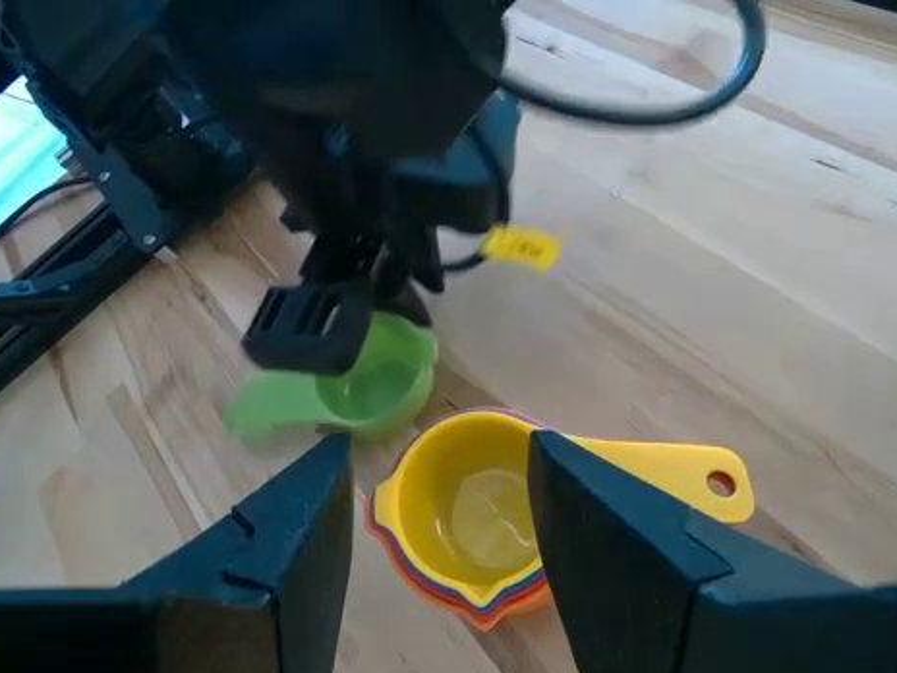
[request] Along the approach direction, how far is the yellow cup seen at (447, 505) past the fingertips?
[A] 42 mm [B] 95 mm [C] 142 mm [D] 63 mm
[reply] [C]
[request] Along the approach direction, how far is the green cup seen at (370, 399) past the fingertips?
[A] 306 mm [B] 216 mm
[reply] [B]
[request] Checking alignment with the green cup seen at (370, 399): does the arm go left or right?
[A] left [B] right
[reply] [A]
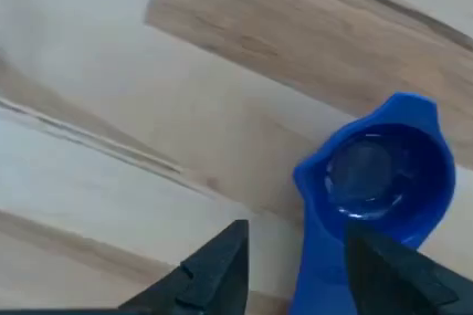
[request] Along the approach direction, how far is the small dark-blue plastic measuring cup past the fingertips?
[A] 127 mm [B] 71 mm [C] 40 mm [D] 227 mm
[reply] [C]
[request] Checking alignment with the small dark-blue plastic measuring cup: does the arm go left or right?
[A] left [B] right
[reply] [B]
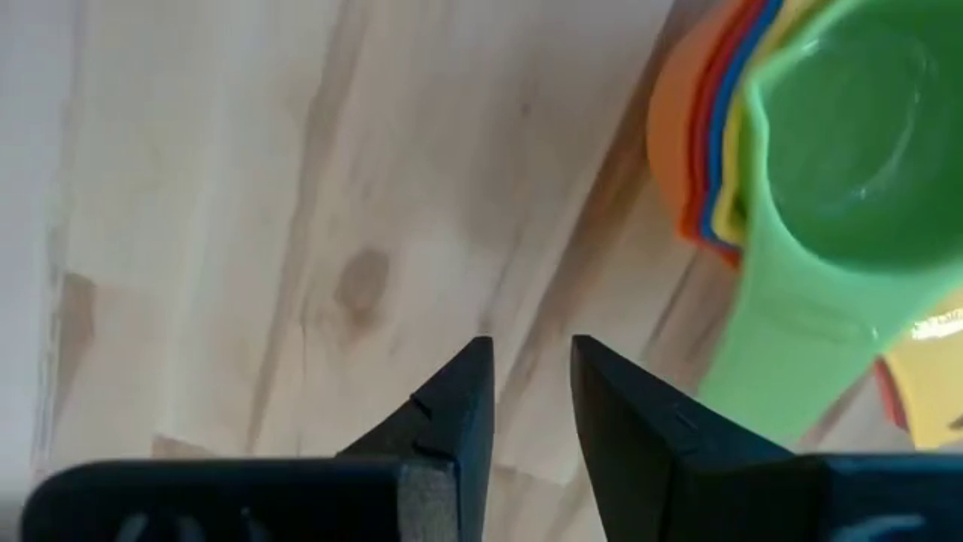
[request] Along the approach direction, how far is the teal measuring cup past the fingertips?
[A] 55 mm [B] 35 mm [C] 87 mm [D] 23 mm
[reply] [D]
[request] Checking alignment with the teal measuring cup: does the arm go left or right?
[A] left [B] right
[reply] [B]
